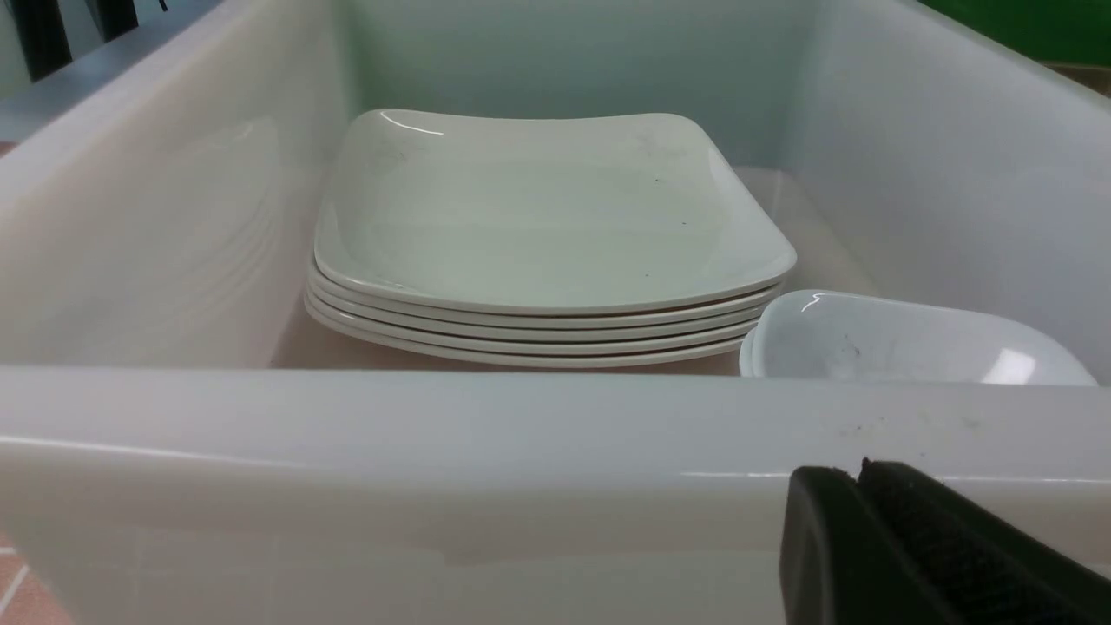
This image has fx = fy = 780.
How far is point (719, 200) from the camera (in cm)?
45.3
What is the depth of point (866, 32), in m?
0.503
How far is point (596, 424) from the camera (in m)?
0.149
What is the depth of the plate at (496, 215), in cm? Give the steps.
True span ≈ 23.5 cm
Edge pixels: (321, 210), (767, 216)
Apparent span = sqrt((767 - 321)^2 + (216 - 210)^2) = 446 px
Depth = focal length * true span / apparent span = 780 * 23.5 / 446 = 41.1 cm
